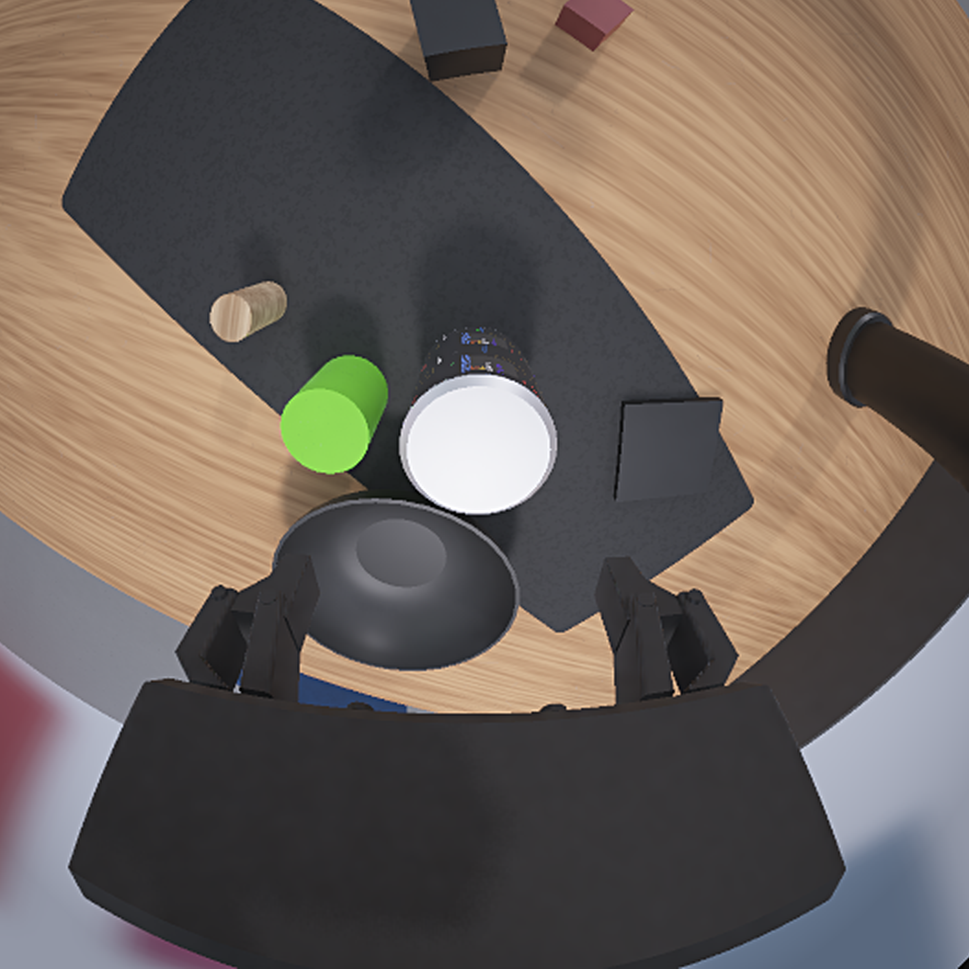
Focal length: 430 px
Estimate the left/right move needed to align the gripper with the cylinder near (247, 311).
left by 12.0 centimetres
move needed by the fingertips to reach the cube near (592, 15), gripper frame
right by 7.7 centimetres, up by 24.3 centimetres and forward by 16.2 centimetres
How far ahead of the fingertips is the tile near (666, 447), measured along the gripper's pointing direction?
18.6 centimetres
